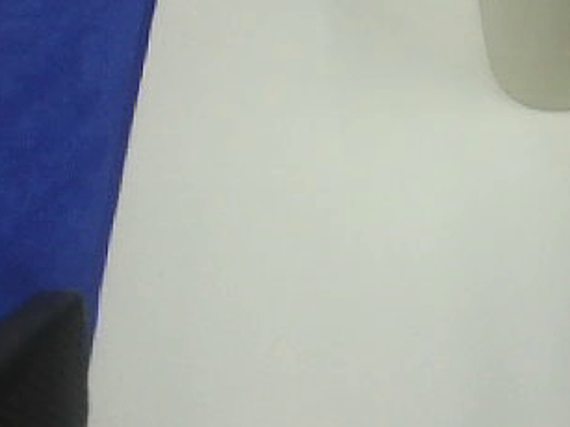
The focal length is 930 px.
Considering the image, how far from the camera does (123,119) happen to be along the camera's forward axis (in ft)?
1.613

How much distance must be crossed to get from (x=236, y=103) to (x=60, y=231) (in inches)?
4.33

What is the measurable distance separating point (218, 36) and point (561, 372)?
250 mm

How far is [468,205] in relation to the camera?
46.5 cm

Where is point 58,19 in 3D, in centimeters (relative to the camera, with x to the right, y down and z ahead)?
(-12.5, -10.8, 51.8)

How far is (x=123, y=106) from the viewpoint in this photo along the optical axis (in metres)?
0.494

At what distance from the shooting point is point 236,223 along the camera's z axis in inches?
18.37

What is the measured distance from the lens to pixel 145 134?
48.8cm

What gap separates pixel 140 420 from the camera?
43.2cm

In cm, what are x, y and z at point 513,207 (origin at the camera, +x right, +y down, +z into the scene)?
(11.5, -0.3, 46.4)

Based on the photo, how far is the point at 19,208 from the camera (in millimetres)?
474

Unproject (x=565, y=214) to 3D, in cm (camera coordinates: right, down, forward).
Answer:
(14.1, 0.1, 46.1)

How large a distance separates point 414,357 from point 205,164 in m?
0.143

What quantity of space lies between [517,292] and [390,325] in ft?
0.208

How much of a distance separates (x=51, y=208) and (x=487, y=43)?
0.243m

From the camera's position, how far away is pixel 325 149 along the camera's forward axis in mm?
481

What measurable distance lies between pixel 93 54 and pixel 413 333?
22.7cm

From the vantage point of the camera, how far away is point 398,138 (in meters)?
0.481
